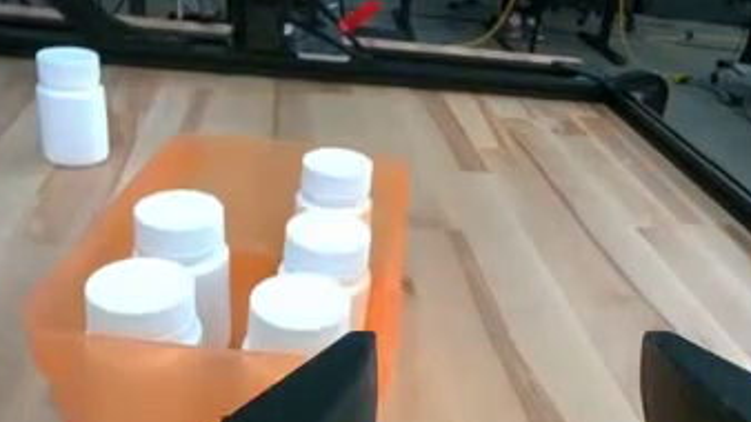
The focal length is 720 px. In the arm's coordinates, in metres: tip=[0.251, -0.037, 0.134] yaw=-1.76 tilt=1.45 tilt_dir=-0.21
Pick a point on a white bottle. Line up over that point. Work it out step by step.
White bottle: pixel (325, 236)
Going straight down, the gripper lands: below the picture
Offset right in the picture: about -0.056 m
Offset up in the picture: about 0.169 m
Picture right, in the arm's axes = (cos(yaw), sin(yaw)) = (cos(-1.76), sin(-1.76)) = (-0.188, -0.982)
Picture up, in the arm's axes = (-sin(yaw), cos(yaw)) = (0.982, -0.188)
Move = offset right * picture right + offset up * picture up = -0.056 * (-0.188, -0.982) + 0.169 * (0.982, -0.188) = (0.176, 0.023) m
Goal = tip + move = (0.251, -0.037) + (0.176, 0.023) = (0.427, -0.014) m
Distance to move = sqrt(0.176^2 + 0.023^2) = 0.177 m
Already lined up (within 0.02 m)? 0.177 >= 0.02, so no
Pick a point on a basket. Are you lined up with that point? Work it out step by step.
Basket: pixel (143, 394)
Going straight down, the gripper lands: below the picture
Offset right in the picture: about -0.104 m
Offset up in the picture: about 0.101 m
Picture right, in the arm's axes = (cos(yaw), sin(yaw)) = (cos(-1.76), sin(-1.76)) = (-0.188, -0.982)
Picture up, in the arm's axes = (-sin(yaw), cos(yaw)) = (0.982, -0.188)
Move = offset right * picture right + offset up * picture up = -0.104 * (-0.188, -0.982) + 0.101 * (0.982, -0.188) = (0.119, 0.083) m
Goal = tip + move = (0.251, -0.037) + (0.119, 0.083) = (0.370, 0.046) m
Distance to move = sqrt(0.119^2 + 0.083^2) = 0.145 m
Lined up (within 0.02 m)? 0.145 >= 0.02, so no
